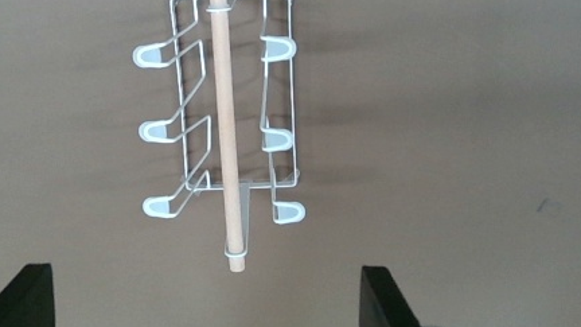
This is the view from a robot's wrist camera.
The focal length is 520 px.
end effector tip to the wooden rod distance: 277 millimetres
